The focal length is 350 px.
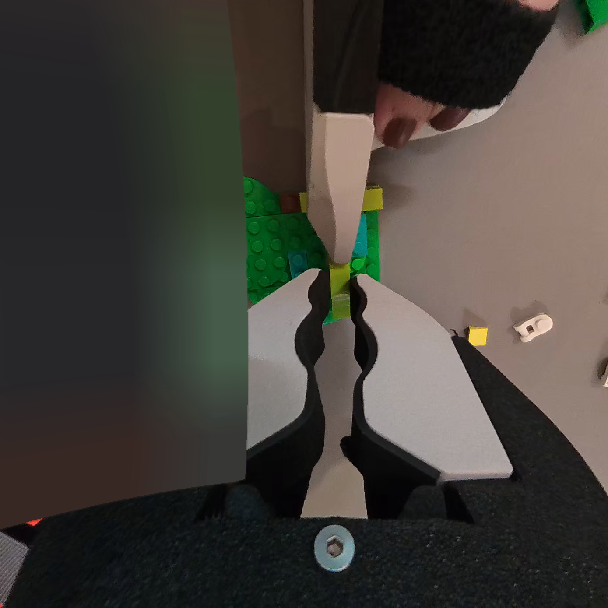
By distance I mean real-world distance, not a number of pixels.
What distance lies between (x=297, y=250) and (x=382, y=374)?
0.276ft

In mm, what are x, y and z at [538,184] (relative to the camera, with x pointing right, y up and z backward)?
(95, 48, -133)

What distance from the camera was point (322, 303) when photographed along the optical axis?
0.123 meters

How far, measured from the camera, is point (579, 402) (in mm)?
143

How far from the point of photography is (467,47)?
7.5 cm

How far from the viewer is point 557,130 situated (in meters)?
0.127

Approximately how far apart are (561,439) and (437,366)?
28 mm

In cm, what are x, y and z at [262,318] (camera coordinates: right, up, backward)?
(-1.1, -0.4, -10.2)

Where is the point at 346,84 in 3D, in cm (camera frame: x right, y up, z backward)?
(1.1, 5.1, -8.2)

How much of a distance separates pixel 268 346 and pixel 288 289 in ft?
0.095

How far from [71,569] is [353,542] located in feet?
0.132

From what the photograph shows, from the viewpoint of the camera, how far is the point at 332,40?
0.075m

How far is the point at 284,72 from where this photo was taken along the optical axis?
0.161m

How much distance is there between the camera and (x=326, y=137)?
91 mm

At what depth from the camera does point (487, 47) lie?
0.241 ft

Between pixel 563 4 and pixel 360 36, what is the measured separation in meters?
0.105

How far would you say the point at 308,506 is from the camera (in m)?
0.210
